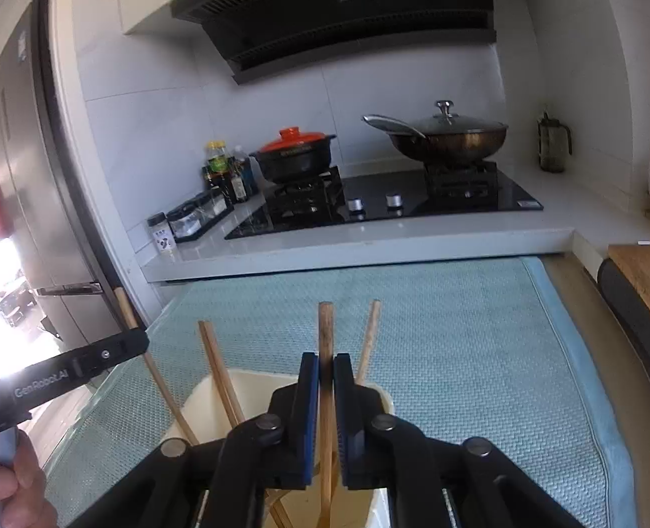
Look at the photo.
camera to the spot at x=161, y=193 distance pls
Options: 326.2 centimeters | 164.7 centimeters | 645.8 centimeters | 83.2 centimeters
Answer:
83.2 centimeters
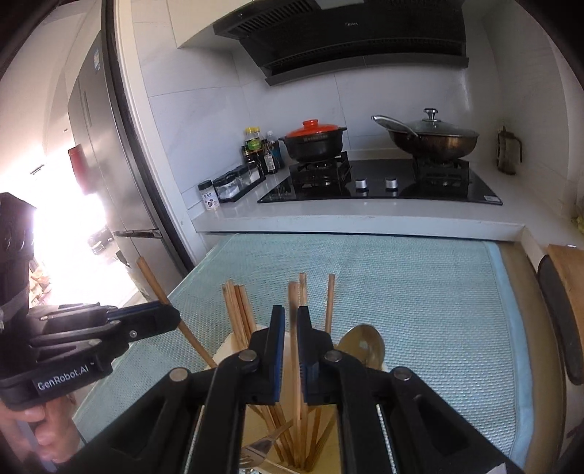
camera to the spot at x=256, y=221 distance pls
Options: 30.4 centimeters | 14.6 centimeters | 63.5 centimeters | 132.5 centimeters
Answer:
63.5 centimeters
